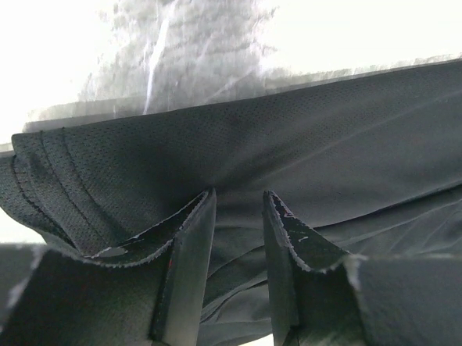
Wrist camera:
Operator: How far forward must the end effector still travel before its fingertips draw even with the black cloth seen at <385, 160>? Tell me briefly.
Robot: 0.034 m along the approach axis.
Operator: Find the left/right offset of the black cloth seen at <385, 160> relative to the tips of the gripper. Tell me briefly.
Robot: I'd say 0.086 m to the right.
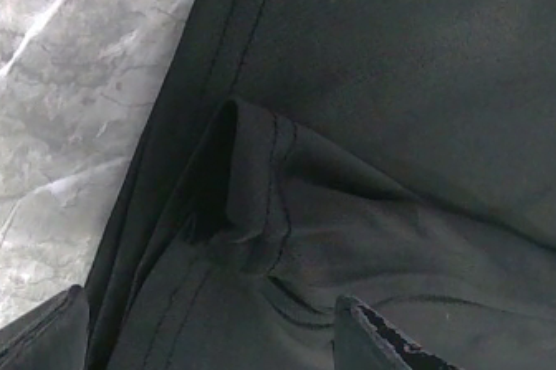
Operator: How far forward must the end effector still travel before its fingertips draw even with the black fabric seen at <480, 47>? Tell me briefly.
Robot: 0.069 m along the approach axis.
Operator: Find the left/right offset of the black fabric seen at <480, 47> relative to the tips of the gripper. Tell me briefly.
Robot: I'd say 0.071 m to the right.
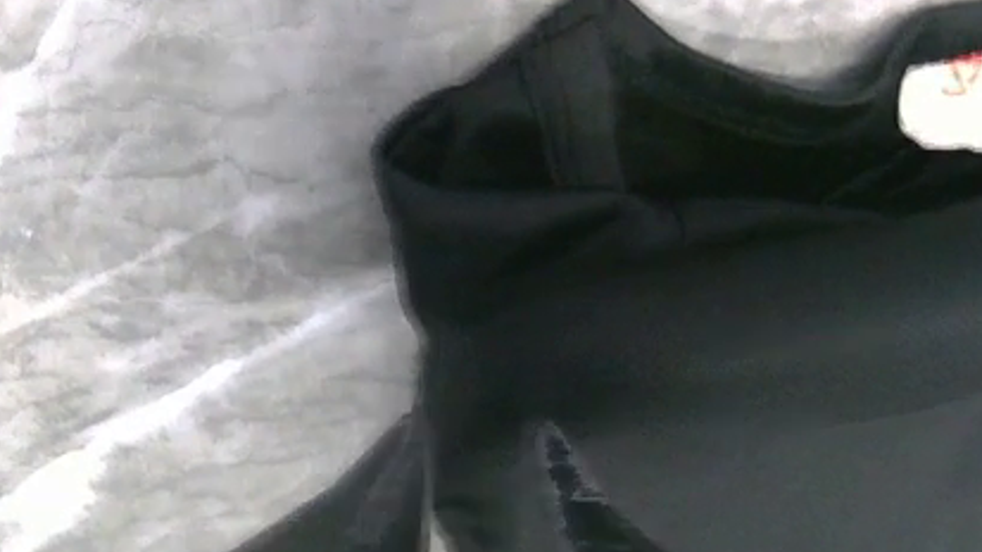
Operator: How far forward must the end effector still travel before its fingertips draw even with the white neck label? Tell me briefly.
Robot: 0.103 m along the approach axis.
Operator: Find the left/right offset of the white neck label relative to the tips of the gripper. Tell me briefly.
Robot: I'd say 0.112 m to the right.
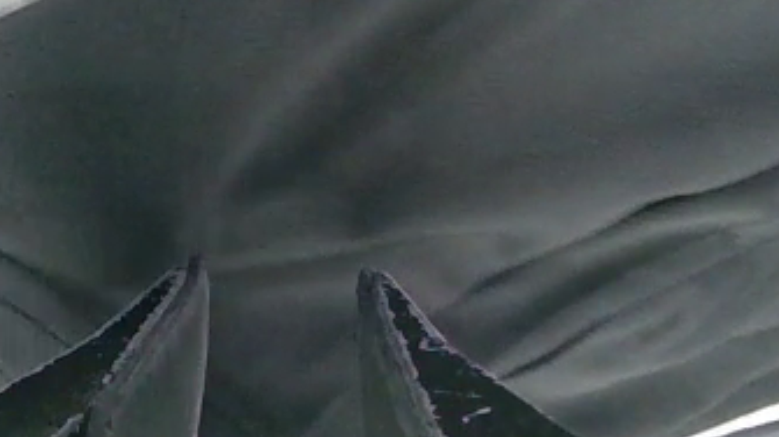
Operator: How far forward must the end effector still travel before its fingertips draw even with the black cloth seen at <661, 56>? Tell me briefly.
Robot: 0.031 m along the approach axis.
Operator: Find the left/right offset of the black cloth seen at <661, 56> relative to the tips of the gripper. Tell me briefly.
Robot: I'd say 0.063 m to the right.
